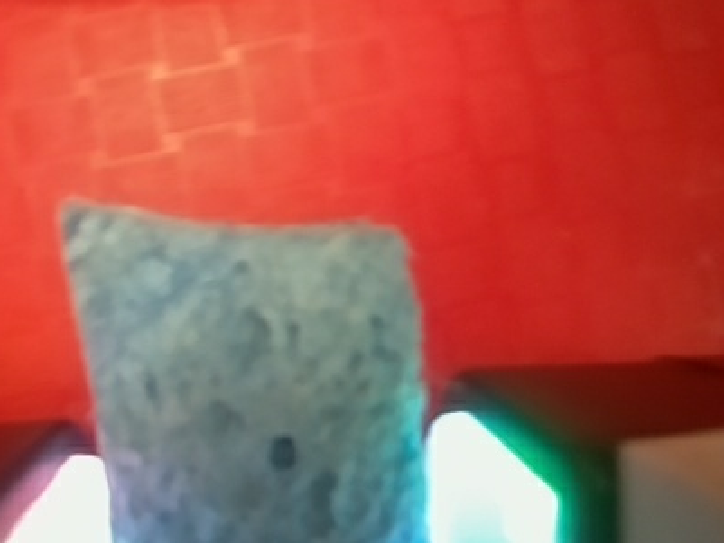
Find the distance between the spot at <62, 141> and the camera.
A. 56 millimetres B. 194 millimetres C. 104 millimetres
A.
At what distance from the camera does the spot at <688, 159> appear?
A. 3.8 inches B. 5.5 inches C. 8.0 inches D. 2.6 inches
D.
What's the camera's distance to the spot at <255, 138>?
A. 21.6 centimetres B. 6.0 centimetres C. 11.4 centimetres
B.
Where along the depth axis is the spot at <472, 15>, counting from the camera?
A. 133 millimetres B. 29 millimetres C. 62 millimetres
C.
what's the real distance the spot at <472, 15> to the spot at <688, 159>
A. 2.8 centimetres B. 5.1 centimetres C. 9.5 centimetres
A.
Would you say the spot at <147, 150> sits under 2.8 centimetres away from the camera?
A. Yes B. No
B.
